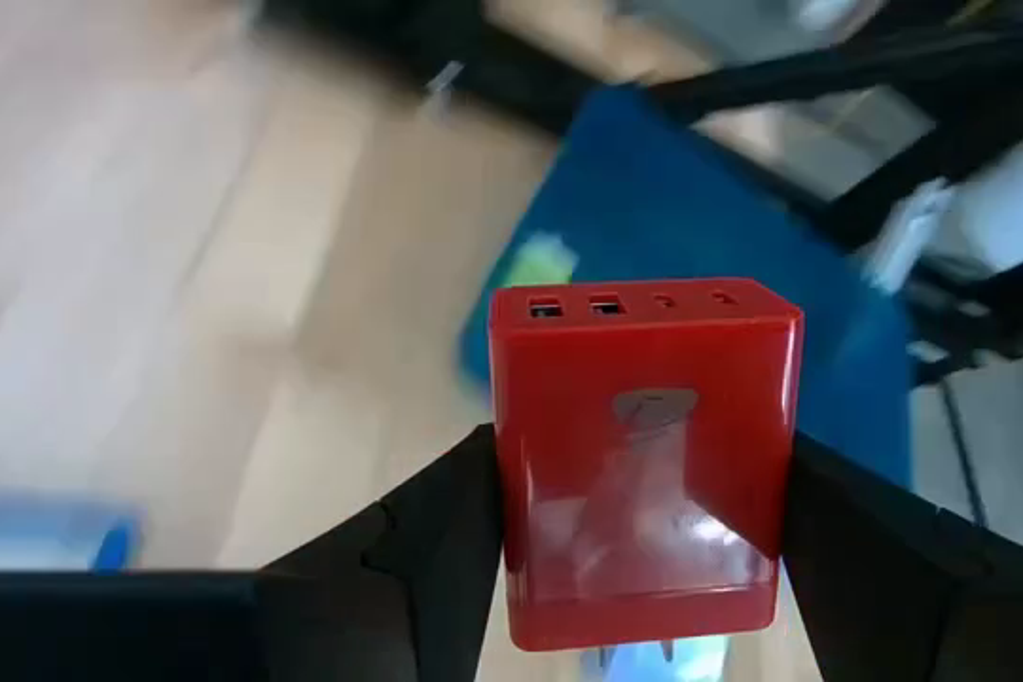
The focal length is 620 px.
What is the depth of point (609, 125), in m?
0.36
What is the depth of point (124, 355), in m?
0.23
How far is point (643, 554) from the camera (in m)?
0.09
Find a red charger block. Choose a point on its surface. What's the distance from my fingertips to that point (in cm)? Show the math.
Where the fingertips would meet: at (634, 455), depth: about 11.0 cm
Red charger block: at (645, 368), depth: about 8.5 cm
Forward = object depth - fingertip depth = 8.5 - 11.0 = -2.5 cm
Right of the fingertips: about -0.1 cm
Down from the fingertips: about -1.6 cm
Distance = sqrt(forward^2 + right^2 + down^2) = sqrt((-2.5)^2 + (-0.1)^2 + (-1.6)^2) = 3.0 cm
